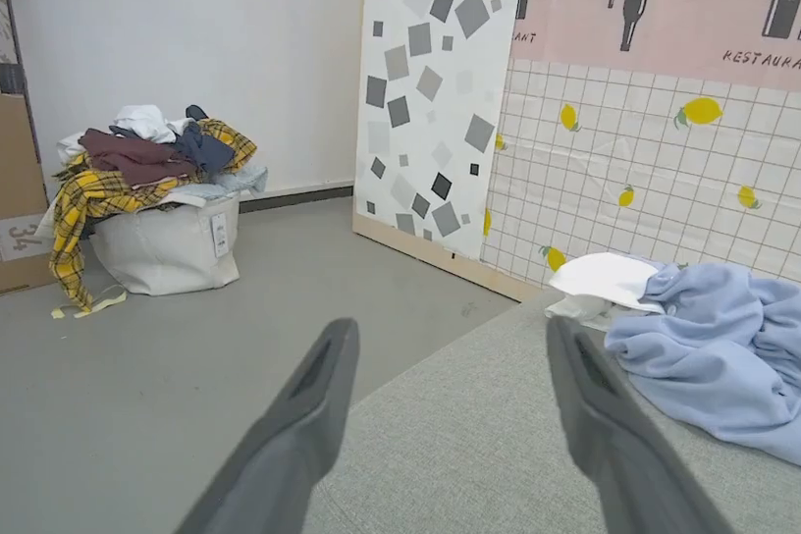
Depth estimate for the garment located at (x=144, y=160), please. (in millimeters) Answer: 1042 millimeters.
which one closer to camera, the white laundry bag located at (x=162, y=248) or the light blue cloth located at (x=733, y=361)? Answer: The light blue cloth.
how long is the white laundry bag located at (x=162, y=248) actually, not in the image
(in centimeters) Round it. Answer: 33 centimeters.
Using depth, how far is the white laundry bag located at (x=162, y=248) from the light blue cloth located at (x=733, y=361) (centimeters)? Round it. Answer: 121 centimeters.
